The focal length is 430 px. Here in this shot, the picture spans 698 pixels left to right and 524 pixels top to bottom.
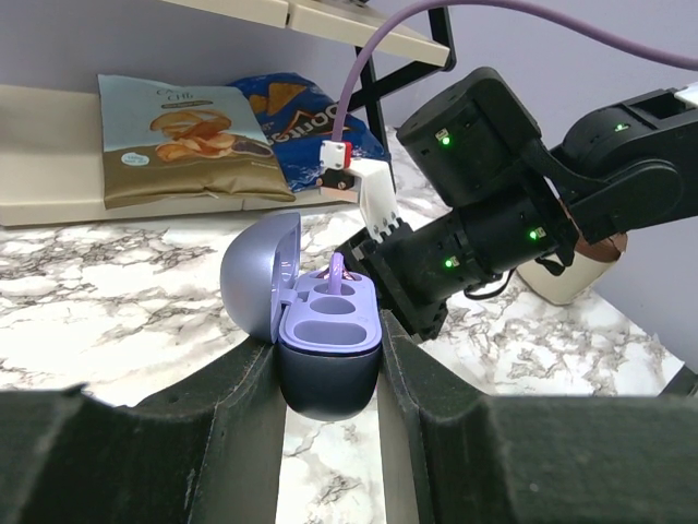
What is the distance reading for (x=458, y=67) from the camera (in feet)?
2.852

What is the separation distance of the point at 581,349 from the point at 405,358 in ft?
1.776

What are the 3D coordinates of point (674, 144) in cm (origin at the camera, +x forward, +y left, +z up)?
(22.1, -16.9, 6.4)

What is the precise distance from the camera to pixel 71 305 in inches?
13.44

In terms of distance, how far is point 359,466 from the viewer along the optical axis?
0.324 metres

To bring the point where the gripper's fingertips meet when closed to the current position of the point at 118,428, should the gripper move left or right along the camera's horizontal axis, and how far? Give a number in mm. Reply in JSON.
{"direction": "left", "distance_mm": 16}

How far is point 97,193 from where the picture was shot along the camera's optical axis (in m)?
0.412

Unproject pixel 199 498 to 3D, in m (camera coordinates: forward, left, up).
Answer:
(0.062, 0.022, -0.034)

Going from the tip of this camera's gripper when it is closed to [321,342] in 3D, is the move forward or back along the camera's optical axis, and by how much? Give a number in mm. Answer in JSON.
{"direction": "back", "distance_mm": 37}

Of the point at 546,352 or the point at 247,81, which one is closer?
the point at 546,352

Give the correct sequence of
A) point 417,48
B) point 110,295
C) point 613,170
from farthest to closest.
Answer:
point 417,48 > point 110,295 > point 613,170

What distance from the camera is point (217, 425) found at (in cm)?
6.6

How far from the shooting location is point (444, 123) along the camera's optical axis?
0.798 ft

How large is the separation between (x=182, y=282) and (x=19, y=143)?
0.227 m

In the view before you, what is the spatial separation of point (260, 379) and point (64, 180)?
422mm

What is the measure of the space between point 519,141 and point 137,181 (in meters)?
0.362

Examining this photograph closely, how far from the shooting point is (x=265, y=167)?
0.494 m

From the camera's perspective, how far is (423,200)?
729mm

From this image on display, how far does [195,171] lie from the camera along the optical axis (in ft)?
1.491

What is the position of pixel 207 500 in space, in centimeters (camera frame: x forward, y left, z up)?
(6.4, 2.2, -3.5)

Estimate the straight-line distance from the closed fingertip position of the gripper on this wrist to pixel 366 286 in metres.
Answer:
0.018

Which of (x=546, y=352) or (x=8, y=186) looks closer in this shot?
(x=8, y=186)

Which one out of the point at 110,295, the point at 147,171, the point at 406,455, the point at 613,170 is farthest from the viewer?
the point at 147,171

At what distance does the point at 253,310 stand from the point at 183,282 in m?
0.330

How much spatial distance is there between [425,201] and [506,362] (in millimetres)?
336

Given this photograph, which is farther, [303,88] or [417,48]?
[303,88]

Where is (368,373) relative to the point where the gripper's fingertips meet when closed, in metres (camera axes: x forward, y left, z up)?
(-0.043, -0.010, -0.008)
